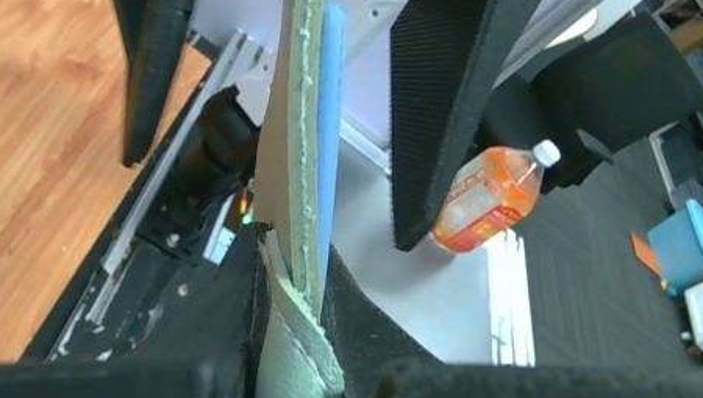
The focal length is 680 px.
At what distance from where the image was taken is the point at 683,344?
3.55 meters

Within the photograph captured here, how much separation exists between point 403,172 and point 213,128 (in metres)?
0.49

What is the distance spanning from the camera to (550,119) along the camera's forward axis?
2703mm

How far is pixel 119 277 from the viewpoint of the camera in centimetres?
60.0

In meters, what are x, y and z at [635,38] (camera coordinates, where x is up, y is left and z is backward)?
(0.640, -1.116, -2.715)

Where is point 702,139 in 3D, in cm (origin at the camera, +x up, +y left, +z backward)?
(42.5, -244.8, -489.6)

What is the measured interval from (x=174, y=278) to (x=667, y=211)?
458.3cm

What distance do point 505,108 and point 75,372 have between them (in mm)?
2600

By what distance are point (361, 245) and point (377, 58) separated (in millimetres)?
264

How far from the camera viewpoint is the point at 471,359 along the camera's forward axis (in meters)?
0.89

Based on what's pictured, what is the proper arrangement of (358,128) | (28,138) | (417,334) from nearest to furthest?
(28,138) < (417,334) < (358,128)

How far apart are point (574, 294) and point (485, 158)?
7.588 ft

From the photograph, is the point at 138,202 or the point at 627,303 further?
the point at 627,303

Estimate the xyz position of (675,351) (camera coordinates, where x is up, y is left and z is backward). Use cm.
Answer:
(-73.3, -155.7, -343.7)

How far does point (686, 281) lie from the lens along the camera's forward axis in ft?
12.40

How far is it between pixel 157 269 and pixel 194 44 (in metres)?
0.38

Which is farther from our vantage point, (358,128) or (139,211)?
(358,128)

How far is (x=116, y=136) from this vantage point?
68.2 centimetres

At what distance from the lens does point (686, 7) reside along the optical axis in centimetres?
563.0

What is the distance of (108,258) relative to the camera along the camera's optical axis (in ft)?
1.98

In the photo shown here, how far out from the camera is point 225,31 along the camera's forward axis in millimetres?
941

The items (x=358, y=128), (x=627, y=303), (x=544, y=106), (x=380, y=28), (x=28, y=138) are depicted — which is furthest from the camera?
(x=627, y=303)

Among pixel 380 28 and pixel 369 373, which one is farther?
pixel 380 28
